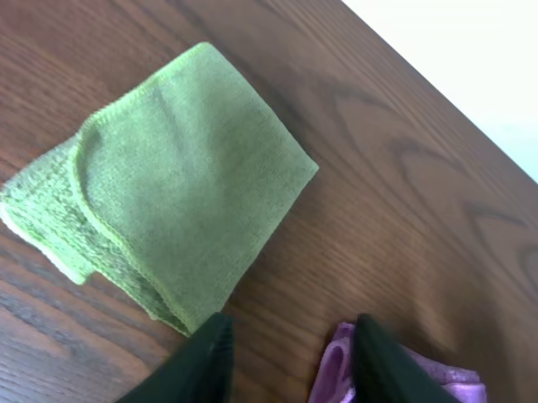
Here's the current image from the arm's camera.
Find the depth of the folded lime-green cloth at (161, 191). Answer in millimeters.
Somewhere near 191 mm.

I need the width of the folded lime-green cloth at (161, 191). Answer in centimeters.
15.1 cm wide.

